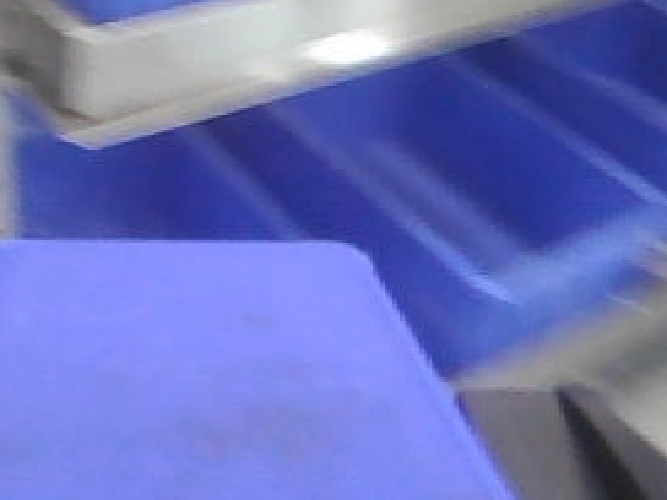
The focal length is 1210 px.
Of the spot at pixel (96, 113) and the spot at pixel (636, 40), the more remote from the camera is the spot at pixel (636, 40).
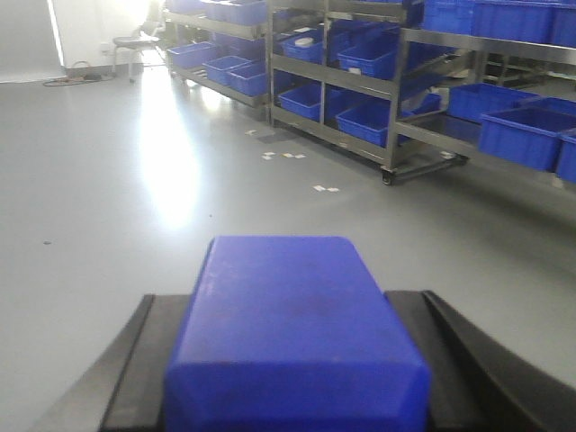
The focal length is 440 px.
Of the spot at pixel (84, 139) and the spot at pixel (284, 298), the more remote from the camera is the spot at pixel (84, 139).
